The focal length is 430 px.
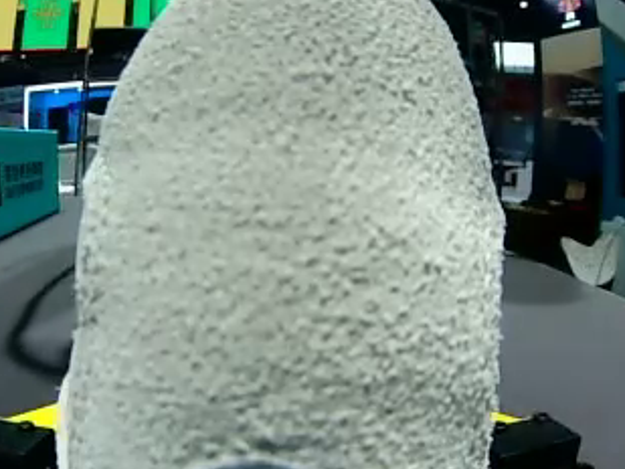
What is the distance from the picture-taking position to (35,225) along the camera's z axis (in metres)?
0.524

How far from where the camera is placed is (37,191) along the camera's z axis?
1.776 ft

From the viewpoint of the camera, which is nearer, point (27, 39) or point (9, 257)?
point (9, 257)

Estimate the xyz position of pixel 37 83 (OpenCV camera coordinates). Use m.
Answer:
(-3.244, -1.841, 4.123)

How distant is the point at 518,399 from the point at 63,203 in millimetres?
825

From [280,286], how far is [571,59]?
4.541m

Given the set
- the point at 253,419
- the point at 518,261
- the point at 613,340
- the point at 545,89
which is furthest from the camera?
the point at 545,89

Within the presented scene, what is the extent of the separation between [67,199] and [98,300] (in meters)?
0.877

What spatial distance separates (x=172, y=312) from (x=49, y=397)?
6.06 inches

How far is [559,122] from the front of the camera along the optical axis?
11.902 feet

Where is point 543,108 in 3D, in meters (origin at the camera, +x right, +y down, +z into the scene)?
(2.387, -1.300, 3.820)

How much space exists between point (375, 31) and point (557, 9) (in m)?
4.883

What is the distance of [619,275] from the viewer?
97.1 cm

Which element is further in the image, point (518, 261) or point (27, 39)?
point (27, 39)

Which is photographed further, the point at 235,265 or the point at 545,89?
the point at 545,89

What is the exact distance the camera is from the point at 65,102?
13.776ft

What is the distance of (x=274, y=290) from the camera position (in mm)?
49

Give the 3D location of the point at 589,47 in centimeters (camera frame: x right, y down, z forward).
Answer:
(264.5, -176.4, 314.2)

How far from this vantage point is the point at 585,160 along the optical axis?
3.345 m

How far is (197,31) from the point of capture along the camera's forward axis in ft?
0.182

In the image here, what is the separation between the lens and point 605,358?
20.4 cm

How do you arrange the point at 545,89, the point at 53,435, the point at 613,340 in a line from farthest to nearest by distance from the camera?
the point at 545,89, the point at 613,340, the point at 53,435

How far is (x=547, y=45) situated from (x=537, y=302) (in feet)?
14.887
